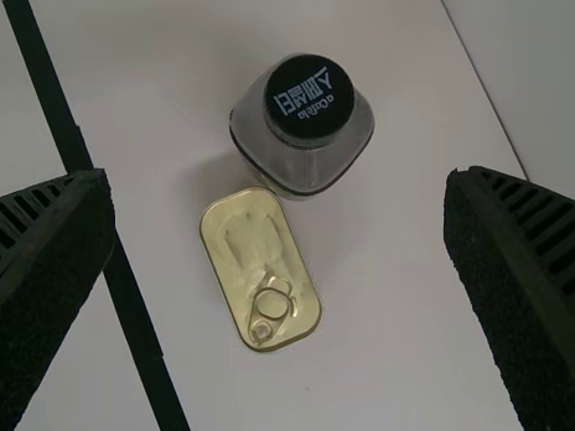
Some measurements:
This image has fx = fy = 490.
### Which is the wider of the two in real life, the black cap at (309, 94) or the rectangular gold-topped metal tin at (268, 287)?
the rectangular gold-topped metal tin

### To drag the rectangular gold-topped metal tin at (268, 287) across to the black cap at (309, 94), does it go up or down in the image?
up

### Measured from the camera, is the black cap at (309, 94) closer or farther than the rectangular gold-topped metal tin at (268, 287)?
closer

